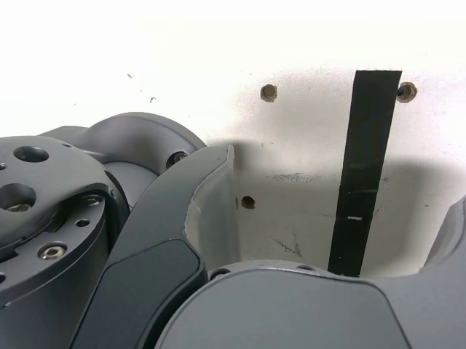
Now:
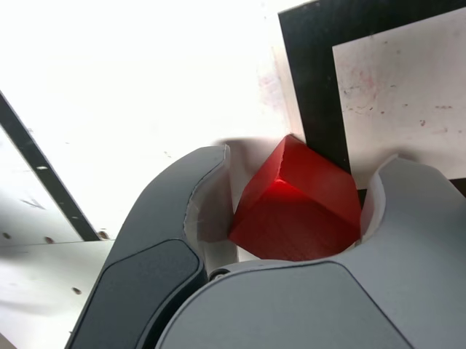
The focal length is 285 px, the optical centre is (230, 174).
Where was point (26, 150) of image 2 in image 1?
[353, 196]
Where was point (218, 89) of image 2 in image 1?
out of view
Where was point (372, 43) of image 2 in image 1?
out of view
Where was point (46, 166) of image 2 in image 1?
[364, 219]
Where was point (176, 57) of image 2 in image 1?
out of view
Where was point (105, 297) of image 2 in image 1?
on the gripper
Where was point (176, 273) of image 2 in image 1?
on the gripper
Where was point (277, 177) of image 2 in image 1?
out of view
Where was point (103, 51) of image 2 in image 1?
out of view
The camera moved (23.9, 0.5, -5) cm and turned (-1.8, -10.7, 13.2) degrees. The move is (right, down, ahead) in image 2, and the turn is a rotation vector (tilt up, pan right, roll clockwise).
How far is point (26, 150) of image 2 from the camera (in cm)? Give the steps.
In image 1: (353, 196)
Lens distortion: small
Corrected for the turn = (353, 196) rotated by (1.8, 10.7, -13.2) degrees = (423, 151)
Parallax in x = 423 - 26 = 397 px
Pixels from centre = 423 - 230 = 193 px
Depth = (focal length * move right - pixels from centre * move ahead) / parallax = (285 * 23.9 - 193 * (-5)) / 397 = (6811.5 - (-965)) / 397 = 7776.5 / 397 = 19.6 cm
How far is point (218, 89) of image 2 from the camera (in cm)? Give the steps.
In image 1: out of view, so can't triangulate
Estimated depth ≈ 13.7 cm
